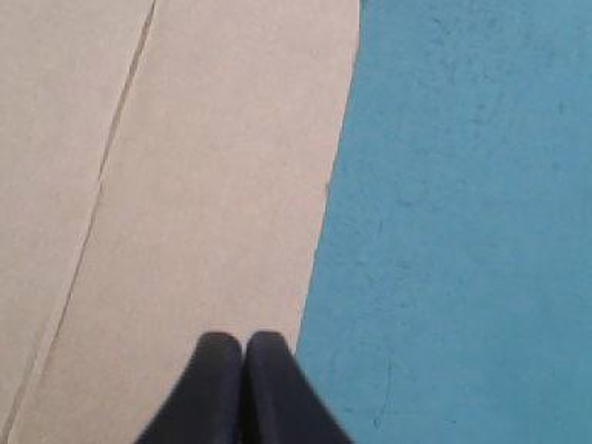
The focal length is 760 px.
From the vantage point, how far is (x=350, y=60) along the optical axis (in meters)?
0.370

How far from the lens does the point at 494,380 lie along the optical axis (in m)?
0.335

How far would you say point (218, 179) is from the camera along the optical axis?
33.1 cm

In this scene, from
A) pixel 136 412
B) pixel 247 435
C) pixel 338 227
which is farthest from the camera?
pixel 338 227

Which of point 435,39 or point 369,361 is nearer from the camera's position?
point 369,361

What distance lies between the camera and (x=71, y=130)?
319 mm

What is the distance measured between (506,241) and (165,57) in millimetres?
176

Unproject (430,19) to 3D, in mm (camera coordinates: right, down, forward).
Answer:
(67, -102, 387)

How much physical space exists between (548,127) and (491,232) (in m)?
0.064

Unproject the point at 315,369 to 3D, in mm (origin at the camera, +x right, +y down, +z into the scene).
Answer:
(8, 61, 322)

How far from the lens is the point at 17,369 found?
288 millimetres

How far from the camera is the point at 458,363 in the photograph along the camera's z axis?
1.098 feet

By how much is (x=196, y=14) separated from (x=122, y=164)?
0.277 feet

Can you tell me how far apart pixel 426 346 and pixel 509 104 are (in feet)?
0.421

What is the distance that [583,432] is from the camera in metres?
0.336

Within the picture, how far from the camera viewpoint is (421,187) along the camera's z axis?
0.357m

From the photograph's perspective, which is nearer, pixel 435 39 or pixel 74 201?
pixel 74 201

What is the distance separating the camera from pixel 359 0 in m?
0.384

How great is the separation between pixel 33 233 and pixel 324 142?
0.136 m

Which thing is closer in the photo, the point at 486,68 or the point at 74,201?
the point at 74,201

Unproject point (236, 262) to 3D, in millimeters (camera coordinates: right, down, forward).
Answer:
(-25, 17, 323)

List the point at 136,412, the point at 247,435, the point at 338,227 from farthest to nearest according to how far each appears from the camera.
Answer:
the point at 338,227
the point at 136,412
the point at 247,435

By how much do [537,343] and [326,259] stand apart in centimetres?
9.7
